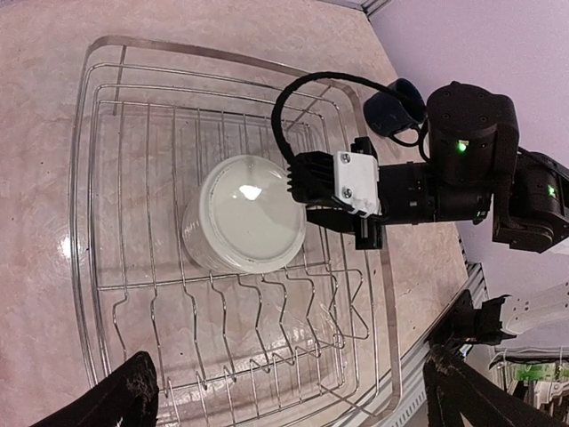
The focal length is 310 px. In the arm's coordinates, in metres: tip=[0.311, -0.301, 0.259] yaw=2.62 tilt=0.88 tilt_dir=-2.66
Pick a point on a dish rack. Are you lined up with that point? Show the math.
Dish rack: pixel (291, 346)
Where the gripper would land if lowered straight down: (157, 316)
Offset right in the picture ≈ 0.166 m
Offset up in the picture ≈ -0.043 m
Picture right, in the arm's axes = (cos(yaw), sin(yaw)) = (cos(2.62), sin(2.62)) = (-0.867, 0.498)
Picture up, in the arm's axes = (-sin(yaw), cos(yaw)) = (-0.498, -0.867)
Move = offset right × picture right + offset up × picture up = 0.166 × (-0.867, 0.498) + (-0.043) × (-0.498, -0.867) = (-0.123, 0.120) m
Target = tip + move = (0.311, -0.301) + (-0.123, 0.120) = (0.188, -0.181) m
Length of the move = √((-0.123)² + 0.120²) = 0.172 m
Lined up (within 0.02 m)? 0.172 ≥ 0.02, so no
